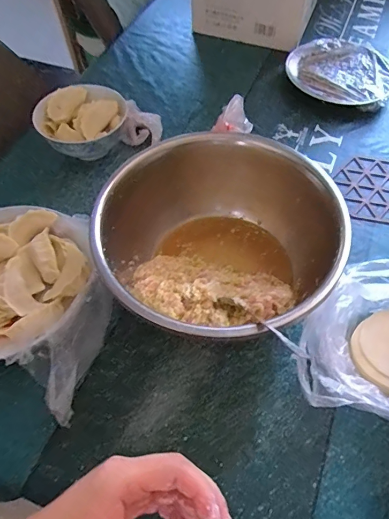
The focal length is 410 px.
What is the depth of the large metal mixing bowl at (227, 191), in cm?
45.9
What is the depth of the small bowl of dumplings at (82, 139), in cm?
59.9
